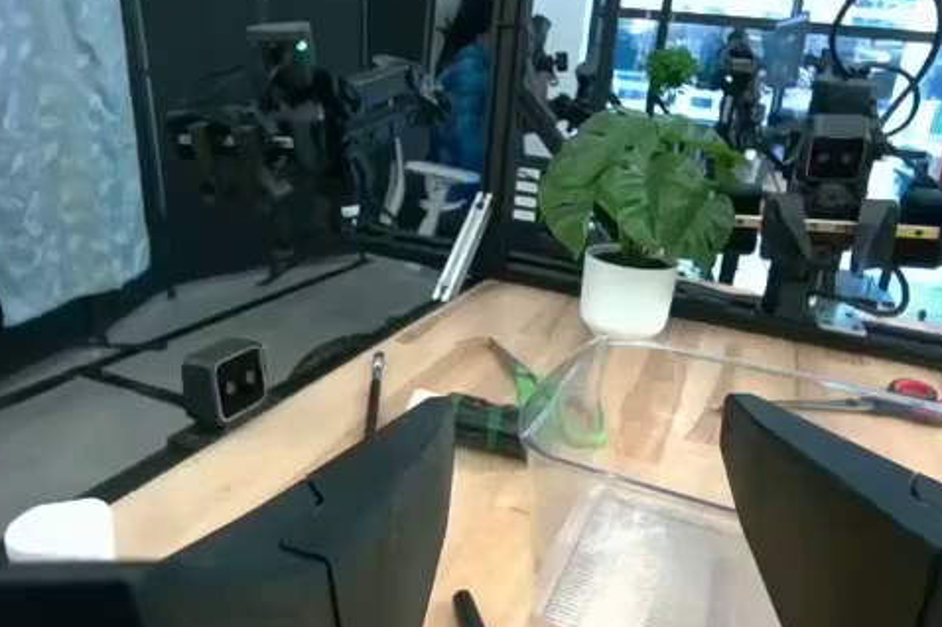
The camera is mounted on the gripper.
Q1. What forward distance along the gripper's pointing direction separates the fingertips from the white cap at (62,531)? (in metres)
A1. about 0.063 m

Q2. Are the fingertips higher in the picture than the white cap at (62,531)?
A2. yes

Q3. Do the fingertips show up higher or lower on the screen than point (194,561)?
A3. higher

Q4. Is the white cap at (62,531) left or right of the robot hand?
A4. left

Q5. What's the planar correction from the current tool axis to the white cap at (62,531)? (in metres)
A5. left 0.157 m; down 0.072 m

